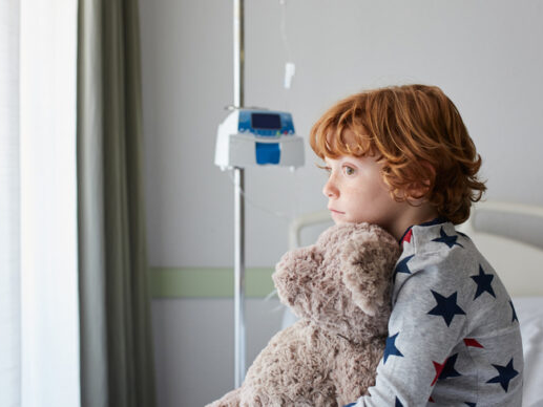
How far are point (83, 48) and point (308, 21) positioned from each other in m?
1.04

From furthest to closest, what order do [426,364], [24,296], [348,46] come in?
[348,46]
[24,296]
[426,364]

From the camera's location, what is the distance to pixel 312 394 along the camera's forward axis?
2.48ft

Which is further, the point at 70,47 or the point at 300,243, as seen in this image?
the point at 300,243

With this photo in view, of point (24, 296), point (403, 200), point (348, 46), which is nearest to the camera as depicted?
point (403, 200)

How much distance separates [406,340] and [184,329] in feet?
5.99

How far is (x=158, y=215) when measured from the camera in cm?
233

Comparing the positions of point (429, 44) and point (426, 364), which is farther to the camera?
point (429, 44)

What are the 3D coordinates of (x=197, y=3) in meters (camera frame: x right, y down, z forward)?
(-0.30, -0.82, 2.28)

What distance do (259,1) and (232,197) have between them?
816mm

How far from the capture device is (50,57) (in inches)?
57.1

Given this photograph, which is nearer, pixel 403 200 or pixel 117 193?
pixel 403 200

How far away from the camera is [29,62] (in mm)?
1332

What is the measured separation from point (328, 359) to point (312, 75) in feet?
5.70

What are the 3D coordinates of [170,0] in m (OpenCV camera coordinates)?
(-0.41, -0.83, 2.28)

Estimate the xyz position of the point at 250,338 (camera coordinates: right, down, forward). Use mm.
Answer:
(-91, 586, 2429)

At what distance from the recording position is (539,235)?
2413 millimetres

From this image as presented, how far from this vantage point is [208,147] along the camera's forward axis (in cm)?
232

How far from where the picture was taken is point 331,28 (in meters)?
2.33

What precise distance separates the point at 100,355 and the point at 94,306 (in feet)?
0.49

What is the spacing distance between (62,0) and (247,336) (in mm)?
1523

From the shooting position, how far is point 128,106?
6.83 feet

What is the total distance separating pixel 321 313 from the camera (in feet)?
2.45
